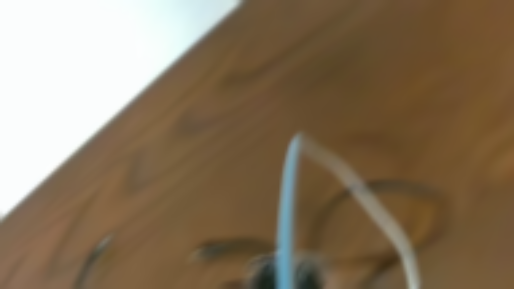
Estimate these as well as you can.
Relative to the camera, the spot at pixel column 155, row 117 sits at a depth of 0.50 meters.
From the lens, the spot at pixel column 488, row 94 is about 0.39 meters away.
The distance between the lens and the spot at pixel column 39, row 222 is 0.51 meters.
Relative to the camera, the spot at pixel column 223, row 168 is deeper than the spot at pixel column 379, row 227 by 0.07 meters.
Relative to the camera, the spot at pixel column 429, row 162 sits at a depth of 0.38 meters.
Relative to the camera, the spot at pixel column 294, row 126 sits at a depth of 0.44 meters.
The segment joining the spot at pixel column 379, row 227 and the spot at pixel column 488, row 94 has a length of 0.17 meters.
